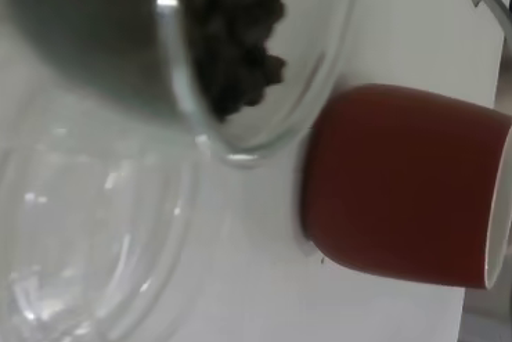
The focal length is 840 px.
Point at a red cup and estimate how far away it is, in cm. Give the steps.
Pixel: (410, 169)
Edges: (393, 278), (425, 92)
Size in the image = √((425 − 393)² + (278 − 92)²) = 189 px
Physical size ≈ 8.9 cm
Distance = focal length × physical size / size in the image = 840 × 8.9 / 189 = 39.6 cm
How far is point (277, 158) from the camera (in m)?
0.370
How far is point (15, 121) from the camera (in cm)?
21.1
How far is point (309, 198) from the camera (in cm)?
39.8
